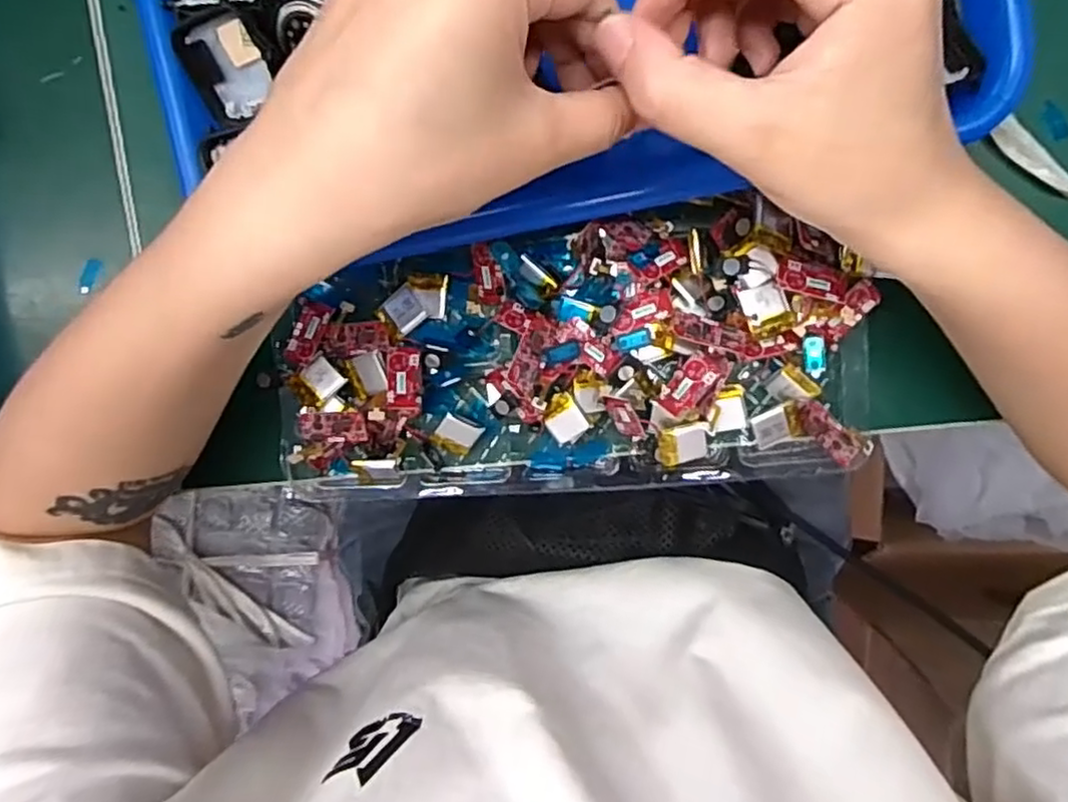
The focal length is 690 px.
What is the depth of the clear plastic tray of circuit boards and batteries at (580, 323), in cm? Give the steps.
Edge pixels: (281, 350), (879, 304)
Real size ≈ 26.4 cm
Size in pixels = √((879 - 281)² + (350 - 304)²) = 600 px
Distance = focal length · real size / size in pixels = 690 · 26.4 / 600 = 30.4 cm
